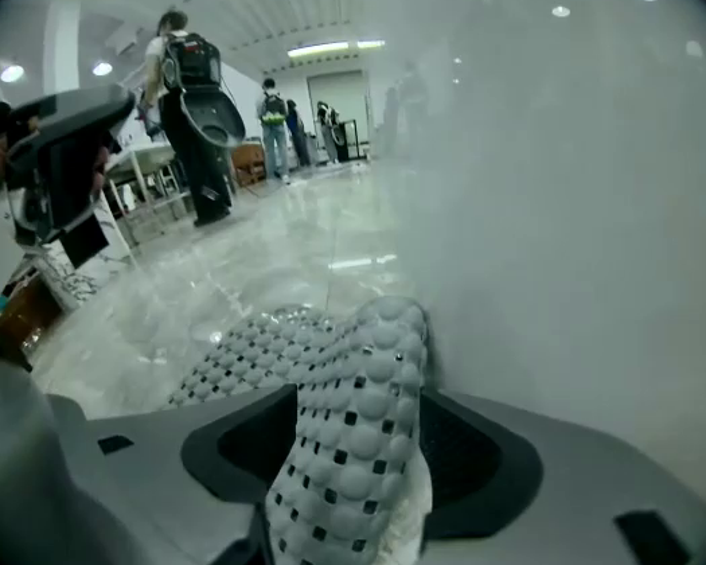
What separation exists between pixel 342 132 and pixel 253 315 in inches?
219.05

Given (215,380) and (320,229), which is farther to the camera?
(320,229)

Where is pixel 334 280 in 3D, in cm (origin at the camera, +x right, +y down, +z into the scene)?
(-4.0, -0.4, 43.0)

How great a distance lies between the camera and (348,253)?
0.523 m

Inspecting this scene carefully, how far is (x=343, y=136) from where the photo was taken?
4492mm

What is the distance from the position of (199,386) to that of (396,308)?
291 millimetres

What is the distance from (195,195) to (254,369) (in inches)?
54.43

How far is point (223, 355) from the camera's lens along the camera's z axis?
0.896 ft

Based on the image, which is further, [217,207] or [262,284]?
[217,207]

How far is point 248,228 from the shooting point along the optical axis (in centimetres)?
87.9

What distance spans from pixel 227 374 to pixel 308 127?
6.488 meters

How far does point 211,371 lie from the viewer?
25.0 cm

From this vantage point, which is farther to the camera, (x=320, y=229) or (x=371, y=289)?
(x=320, y=229)

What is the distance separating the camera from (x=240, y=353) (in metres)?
0.277

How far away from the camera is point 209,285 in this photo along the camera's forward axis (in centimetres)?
48.2

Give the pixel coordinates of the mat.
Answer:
(343,476)

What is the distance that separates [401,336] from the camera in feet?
0.595

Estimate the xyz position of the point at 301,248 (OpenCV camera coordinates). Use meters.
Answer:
(-0.152, -0.102, 0.590)
